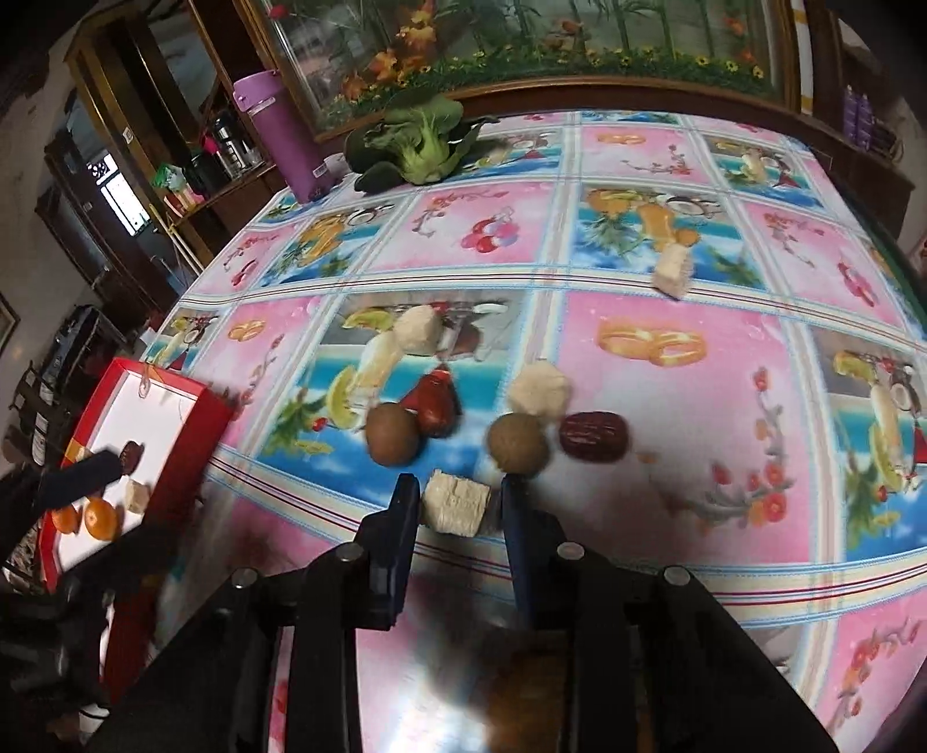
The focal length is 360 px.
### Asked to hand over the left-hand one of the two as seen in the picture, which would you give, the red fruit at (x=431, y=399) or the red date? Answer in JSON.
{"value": "the red fruit"}

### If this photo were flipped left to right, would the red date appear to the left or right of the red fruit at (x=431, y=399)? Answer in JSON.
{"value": "left"}

